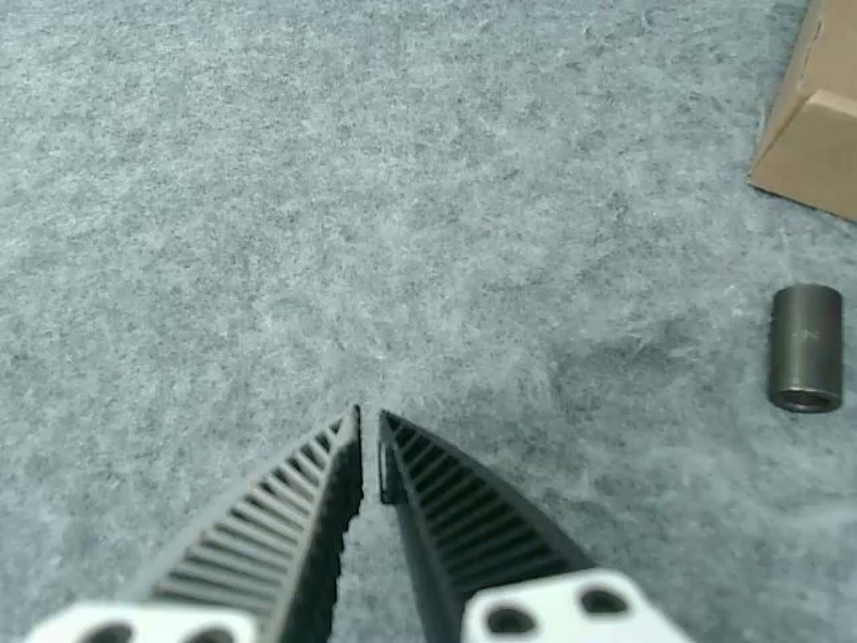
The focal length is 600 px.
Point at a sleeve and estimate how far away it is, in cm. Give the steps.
Position in the image: (806, 348)
Opposite edges: (805, 284), (805, 413)
Size in the image = 413 - 284 = 129 px
Actual size ≈ 3.6 cm
Depth = focal length · actual size / size in the image = 600 · 3.6 / 129 = 16.7 cm
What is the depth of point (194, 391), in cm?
19.1
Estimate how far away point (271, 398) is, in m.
0.187
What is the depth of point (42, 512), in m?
0.180
